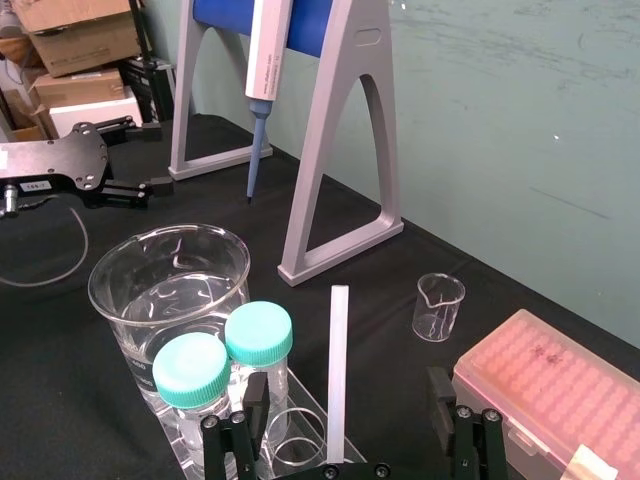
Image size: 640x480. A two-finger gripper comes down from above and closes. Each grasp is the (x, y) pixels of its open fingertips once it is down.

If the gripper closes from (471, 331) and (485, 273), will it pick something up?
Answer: No

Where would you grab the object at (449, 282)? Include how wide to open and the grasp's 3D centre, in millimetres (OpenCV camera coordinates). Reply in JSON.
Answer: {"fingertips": [[401, 302], [468, 322]], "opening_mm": 60, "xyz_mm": [98, 59, 349]}

